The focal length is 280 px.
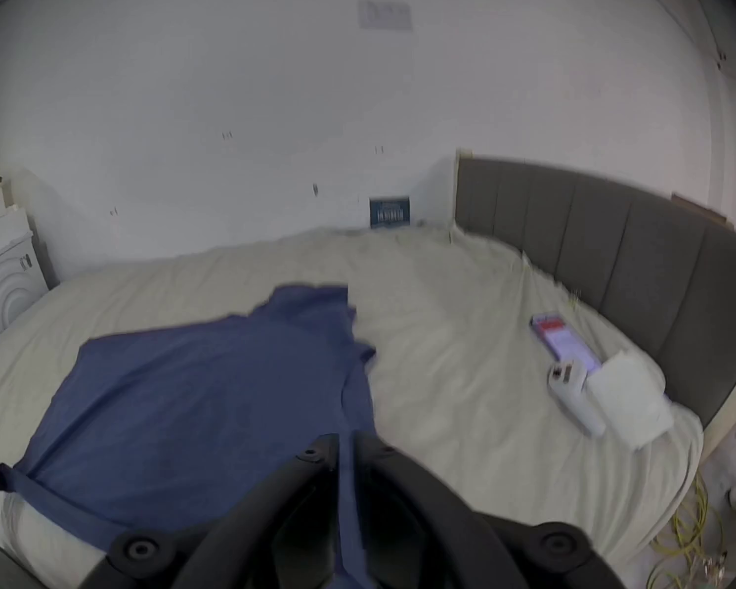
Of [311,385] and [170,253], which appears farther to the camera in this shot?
[170,253]

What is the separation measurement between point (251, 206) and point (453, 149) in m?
0.90

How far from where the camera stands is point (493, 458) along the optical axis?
0.27 metres

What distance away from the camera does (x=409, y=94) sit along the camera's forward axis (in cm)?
96.6

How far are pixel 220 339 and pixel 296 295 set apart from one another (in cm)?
16.8

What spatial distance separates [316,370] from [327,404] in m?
0.07

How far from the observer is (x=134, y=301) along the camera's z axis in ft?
2.02

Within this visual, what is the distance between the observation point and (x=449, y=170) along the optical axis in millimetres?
1138

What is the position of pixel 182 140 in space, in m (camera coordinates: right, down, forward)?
(-0.740, -0.650, 0.874)

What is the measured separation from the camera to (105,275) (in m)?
0.86

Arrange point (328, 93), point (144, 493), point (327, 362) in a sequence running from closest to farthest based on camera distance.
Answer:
point (144, 493) < point (327, 362) < point (328, 93)

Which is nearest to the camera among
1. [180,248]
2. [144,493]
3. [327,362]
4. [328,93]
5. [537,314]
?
[144,493]

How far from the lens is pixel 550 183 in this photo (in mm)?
557

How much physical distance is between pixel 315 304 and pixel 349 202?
736 mm

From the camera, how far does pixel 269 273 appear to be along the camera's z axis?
0.73 meters

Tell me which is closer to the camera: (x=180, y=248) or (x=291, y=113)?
(x=291, y=113)

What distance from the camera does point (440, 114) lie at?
3.352ft

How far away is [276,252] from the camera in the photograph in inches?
35.36

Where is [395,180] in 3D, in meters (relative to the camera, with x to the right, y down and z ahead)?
(0.121, -0.481, 1.129)

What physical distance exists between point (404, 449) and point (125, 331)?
64.9cm

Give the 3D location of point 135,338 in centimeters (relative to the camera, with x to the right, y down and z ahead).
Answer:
(-49.7, 8.7, 46.0)

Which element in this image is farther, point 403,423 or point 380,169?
point 380,169

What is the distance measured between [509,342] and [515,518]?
287 mm
